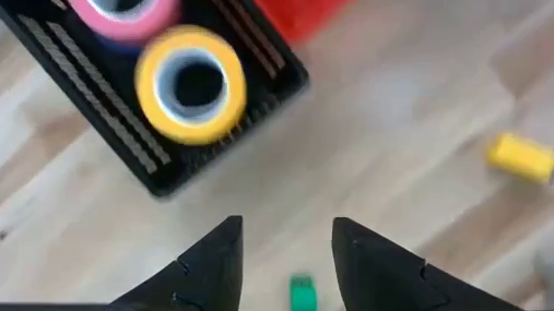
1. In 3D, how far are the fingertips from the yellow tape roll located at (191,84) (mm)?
153
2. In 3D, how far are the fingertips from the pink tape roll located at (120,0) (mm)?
209
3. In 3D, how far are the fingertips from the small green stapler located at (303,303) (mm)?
159
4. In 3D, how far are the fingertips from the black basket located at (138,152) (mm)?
136
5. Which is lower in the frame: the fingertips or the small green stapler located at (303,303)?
the small green stapler located at (303,303)
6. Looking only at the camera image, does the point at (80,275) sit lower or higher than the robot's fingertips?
lower
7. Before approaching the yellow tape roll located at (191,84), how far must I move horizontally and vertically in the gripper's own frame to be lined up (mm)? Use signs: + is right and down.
(-52, -34)
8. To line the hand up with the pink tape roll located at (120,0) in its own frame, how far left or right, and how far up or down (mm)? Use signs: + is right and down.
(-100, -87)
